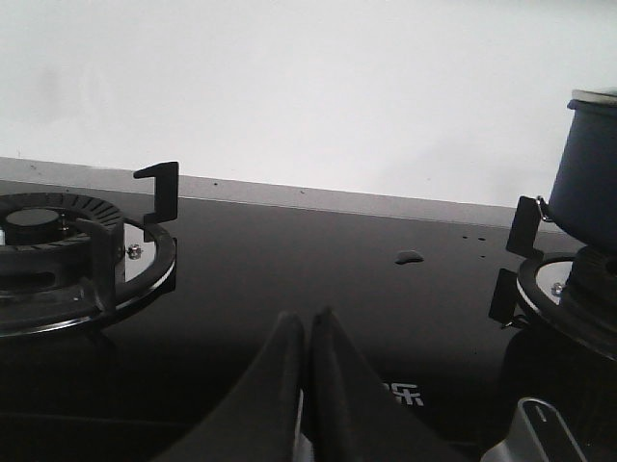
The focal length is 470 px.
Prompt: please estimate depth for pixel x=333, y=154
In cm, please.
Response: ~56.4 cm.

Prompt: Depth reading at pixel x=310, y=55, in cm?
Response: ~52.6 cm.

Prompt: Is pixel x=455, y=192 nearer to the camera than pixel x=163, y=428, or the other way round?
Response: Pixel x=163, y=428.

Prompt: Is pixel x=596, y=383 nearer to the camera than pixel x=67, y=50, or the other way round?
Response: Pixel x=596, y=383.

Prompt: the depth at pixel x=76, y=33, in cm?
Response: ~51.1 cm.

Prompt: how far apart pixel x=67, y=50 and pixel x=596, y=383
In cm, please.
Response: ~55.9 cm.

